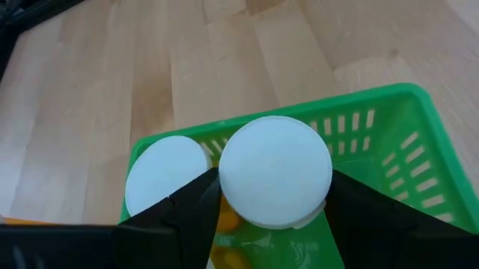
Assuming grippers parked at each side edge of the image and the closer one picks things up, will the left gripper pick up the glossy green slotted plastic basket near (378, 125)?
no
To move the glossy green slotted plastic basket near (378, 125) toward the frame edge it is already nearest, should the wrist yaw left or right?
left
